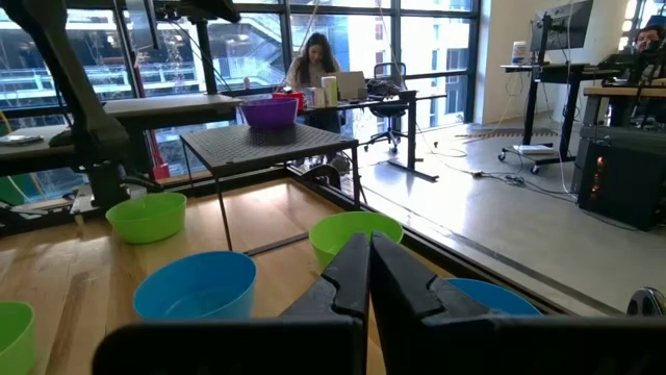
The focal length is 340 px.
Q: Compared with the green mini bowl near (334, 229), is the blue bowl near (200, 288) on the right or the left in the picture?
A: Left.
Q: is the green mini bowl near (334, 229) down or up from the blue bowl near (200, 288) in the photo? one word answer
A: Up.
